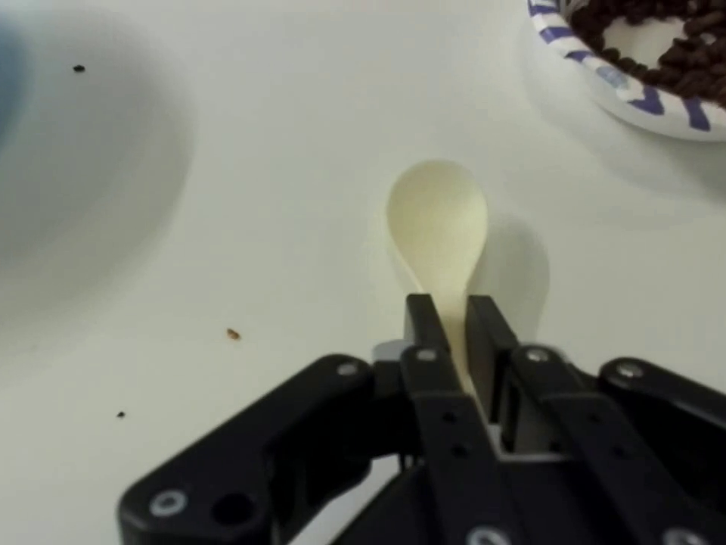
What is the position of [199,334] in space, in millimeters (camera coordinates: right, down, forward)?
(-57, 22, 191)

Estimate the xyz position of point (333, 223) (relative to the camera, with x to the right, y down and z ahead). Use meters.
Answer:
(-0.012, -0.019, 0.214)

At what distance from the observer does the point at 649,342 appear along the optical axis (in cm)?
19.3

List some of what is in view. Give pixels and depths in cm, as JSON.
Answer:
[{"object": "oval-headed cream spoon", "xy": [441, 227], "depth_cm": 20.1}]

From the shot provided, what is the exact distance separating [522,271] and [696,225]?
72 mm

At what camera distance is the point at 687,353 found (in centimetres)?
19.1

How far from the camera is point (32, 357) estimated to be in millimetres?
186

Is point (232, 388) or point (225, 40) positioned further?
point (225, 40)

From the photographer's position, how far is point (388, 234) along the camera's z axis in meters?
0.200

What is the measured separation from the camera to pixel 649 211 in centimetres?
21.9

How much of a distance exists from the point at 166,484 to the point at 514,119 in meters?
0.207

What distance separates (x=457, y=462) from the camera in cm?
8.6

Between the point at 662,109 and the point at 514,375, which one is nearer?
the point at 514,375

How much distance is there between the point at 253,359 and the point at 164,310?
0.125 ft

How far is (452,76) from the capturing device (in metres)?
0.253

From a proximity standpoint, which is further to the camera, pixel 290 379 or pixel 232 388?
pixel 232 388

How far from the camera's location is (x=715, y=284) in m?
0.204

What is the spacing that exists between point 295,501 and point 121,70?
0.737 feet
